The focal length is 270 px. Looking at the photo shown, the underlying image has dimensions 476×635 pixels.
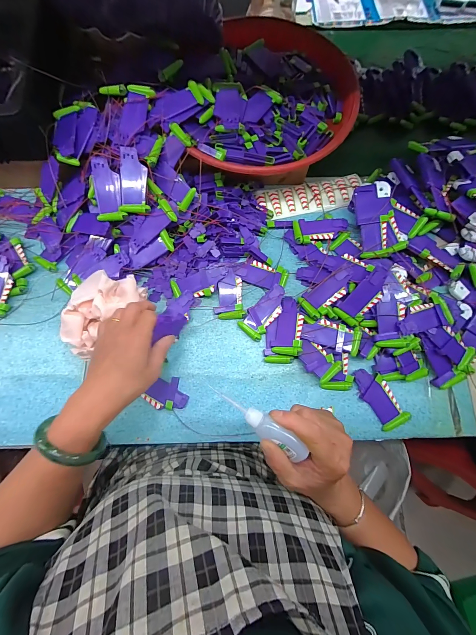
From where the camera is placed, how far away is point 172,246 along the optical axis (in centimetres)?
41.2

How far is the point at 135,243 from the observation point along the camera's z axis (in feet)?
1.365

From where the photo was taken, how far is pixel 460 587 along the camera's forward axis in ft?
3.314

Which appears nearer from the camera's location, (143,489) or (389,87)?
(143,489)

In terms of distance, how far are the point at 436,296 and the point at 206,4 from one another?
54.6 centimetres

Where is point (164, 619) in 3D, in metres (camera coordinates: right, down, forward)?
(-0.044, 0.181, 0.164)

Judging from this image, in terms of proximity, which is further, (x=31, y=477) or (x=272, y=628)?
(x=31, y=477)

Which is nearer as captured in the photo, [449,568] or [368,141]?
[368,141]

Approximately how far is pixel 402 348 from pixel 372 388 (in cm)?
7.3

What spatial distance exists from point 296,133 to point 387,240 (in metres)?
0.217

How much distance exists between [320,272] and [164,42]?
0.416 m

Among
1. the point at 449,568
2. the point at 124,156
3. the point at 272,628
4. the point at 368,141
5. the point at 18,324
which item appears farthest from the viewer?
the point at 449,568

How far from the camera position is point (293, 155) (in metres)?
0.400

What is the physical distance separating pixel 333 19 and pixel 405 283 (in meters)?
0.646

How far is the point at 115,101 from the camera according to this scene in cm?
39.7

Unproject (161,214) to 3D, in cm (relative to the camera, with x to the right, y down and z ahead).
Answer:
(-11.6, -15.7, 40.3)

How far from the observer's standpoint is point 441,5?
59.1cm

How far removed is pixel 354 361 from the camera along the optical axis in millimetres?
413

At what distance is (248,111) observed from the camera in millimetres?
402

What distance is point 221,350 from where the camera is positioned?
413mm

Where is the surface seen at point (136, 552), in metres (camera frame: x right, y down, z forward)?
(-0.075, 0.172, 0.200)

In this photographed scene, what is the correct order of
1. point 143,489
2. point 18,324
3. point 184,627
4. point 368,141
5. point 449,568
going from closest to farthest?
1. point 184,627
2. point 143,489
3. point 18,324
4. point 368,141
5. point 449,568

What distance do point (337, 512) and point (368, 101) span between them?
701mm
